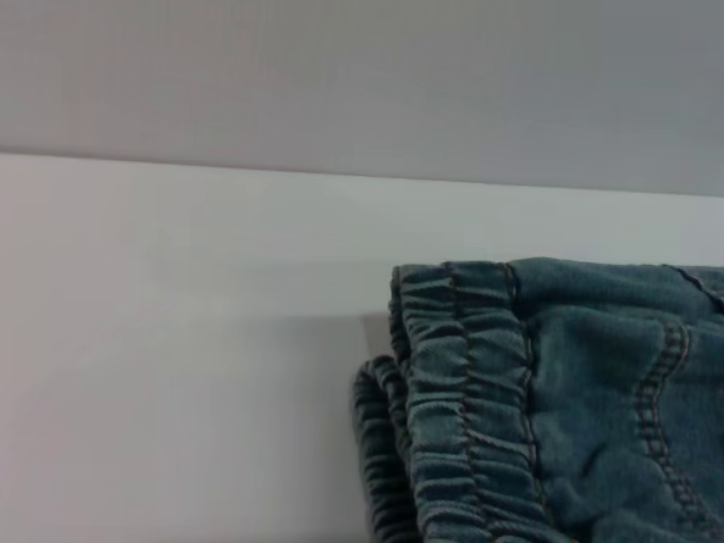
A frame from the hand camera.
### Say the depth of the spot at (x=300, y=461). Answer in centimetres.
About 24.1 cm.

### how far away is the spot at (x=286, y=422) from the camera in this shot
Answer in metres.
About 0.251 m.

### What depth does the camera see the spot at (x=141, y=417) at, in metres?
About 0.243 m.

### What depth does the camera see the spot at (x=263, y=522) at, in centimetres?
About 22.5 cm.

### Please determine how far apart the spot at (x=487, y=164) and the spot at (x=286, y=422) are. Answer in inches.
About 7.3 in.

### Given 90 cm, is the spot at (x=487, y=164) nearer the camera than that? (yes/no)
Yes.

